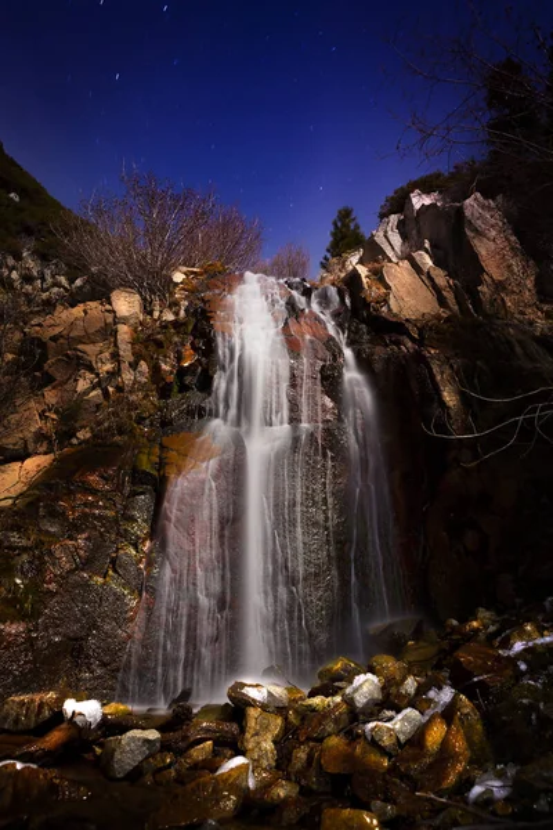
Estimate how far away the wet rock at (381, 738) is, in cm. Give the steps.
Opposite edges: (364, 726), (398, 750)
True size: about 33.7 cm
Size in the image = sqrt((398 - 364)^2 + (750 - 726)^2) = 42 px
Focal length: about 460 px
Distance = focal length * true size / size in the image = 460 * 33.7 / 42 = 369.1 cm
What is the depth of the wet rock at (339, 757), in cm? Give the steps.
Opposite edges: (337, 735), (337, 774)
True size: about 32.3 cm
Size in the image = 774 - 735 = 39 px
Distance = focal length * true size / size in the image = 460 * 32.3 / 39 = 381.0 cm
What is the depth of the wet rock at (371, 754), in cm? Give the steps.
Opposite edges: (361, 738), (361, 774)
True size: about 28.9 cm
Size in the image = 774 - 738 = 36 px
Distance = focal length * true size / size in the image = 460 * 28.9 / 36 = 369.3 cm
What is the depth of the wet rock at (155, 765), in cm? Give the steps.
Opposite edges: (141, 770), (173, 755)
True size: about 31.2 cm
Size in the image = sqrt((173 - 141)^2 + (770 - 755)^2) = 35 px
Distance = focal length * true size / size in the image = 460 * 31.2 / 35 = 410.1 cm
